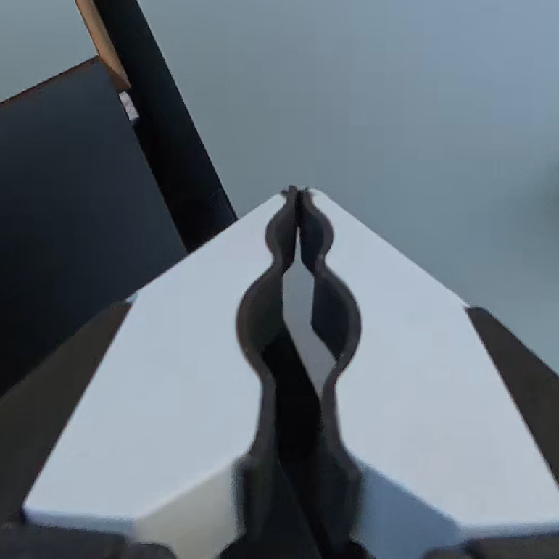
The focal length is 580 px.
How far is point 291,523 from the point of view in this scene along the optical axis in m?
0.191

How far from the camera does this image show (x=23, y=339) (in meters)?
0.206

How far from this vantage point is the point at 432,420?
0.076 meters

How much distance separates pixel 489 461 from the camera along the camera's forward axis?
71 millimetres

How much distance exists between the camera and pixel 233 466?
71 millimetres

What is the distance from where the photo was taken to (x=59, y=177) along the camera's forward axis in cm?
20.8

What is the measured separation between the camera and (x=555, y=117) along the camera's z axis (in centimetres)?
18.8

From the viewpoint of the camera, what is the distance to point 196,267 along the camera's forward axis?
10.4 centimetres
